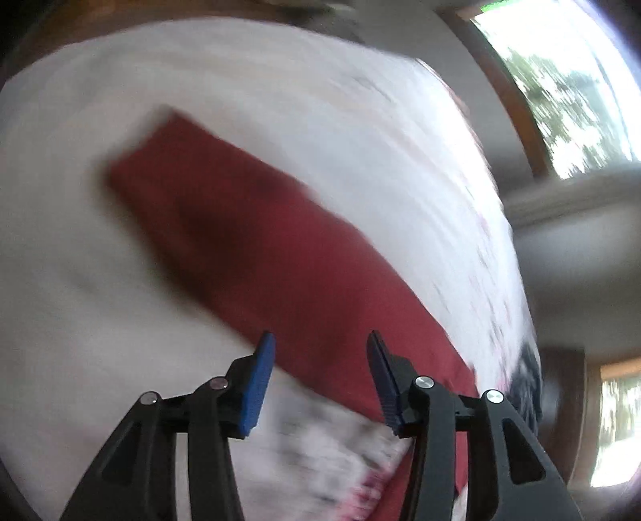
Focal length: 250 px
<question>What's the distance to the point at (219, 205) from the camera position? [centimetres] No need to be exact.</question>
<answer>15 centimetres</answer>
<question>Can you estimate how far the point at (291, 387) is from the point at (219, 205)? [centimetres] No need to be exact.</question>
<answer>14 centimetres</answer>
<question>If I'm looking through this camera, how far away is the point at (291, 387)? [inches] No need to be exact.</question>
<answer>7 inches</answer>
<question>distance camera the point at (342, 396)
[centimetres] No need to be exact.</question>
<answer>20 centimetres</answer>
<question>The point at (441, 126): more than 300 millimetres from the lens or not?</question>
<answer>yes</answer>
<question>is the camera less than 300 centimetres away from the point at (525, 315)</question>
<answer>yes</answer>
